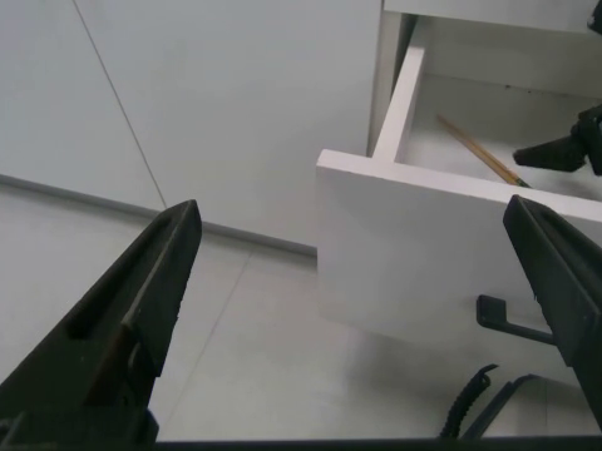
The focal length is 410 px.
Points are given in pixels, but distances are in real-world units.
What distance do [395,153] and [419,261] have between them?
0.086m

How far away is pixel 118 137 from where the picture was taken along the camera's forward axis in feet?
2.278

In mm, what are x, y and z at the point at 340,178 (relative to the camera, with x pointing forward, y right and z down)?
(270, 26, -31)

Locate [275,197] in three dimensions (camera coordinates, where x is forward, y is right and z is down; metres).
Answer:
(0.688, -0.043, -0.047)

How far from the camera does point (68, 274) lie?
874 millimetres

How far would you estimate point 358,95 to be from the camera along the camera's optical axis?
0.500 m

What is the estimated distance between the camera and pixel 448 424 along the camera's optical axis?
0.643 metres

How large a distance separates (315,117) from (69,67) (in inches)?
14.61

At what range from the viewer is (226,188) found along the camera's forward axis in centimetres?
71.0

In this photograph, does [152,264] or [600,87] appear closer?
[152,264]

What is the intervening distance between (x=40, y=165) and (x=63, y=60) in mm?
307

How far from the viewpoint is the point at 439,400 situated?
68.1 cm

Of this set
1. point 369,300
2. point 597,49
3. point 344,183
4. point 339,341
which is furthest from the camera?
point 339,341

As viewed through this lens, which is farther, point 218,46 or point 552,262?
point 218,46

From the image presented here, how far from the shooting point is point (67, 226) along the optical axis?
0.953 metres

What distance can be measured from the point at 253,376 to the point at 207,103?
46.4 cm

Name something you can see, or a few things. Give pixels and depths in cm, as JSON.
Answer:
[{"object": "chopsticks", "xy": [475, 148], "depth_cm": 52.8}]

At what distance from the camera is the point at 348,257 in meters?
0.326
